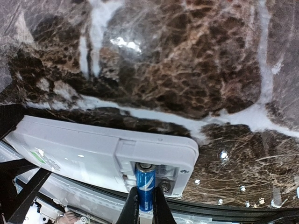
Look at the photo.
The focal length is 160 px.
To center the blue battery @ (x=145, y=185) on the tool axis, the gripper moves 0.000 meters to the left and 0.019 meters up.
